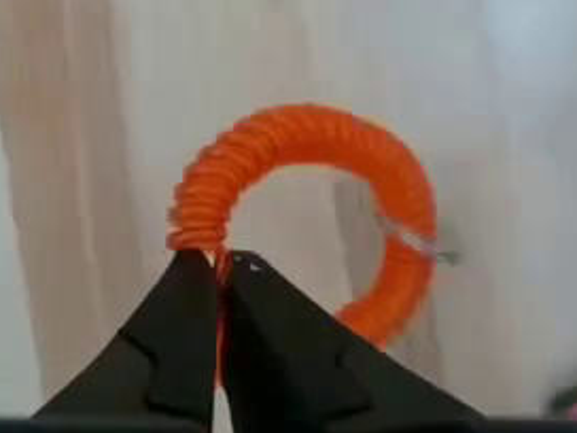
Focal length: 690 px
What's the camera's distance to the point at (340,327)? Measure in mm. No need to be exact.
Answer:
79
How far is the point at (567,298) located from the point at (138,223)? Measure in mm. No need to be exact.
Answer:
110
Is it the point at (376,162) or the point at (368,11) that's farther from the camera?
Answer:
point at (368,11)
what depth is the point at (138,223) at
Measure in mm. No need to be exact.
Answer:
189
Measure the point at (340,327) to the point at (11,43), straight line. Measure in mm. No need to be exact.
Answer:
148
